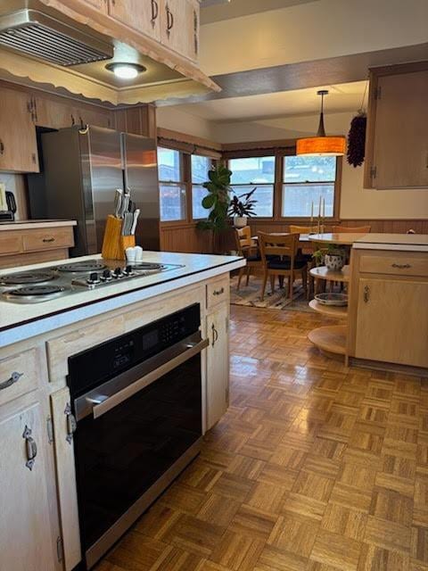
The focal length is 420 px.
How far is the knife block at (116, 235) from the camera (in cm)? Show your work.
Opposite edges: (113, 215), (113, 261)
Actual size: about 22.3 cm
Size in the image = 261 - 215 = 46 px
Distance = focal length * actual size / size in the image = 420 * 22.3 / 46 = 203.6 cm
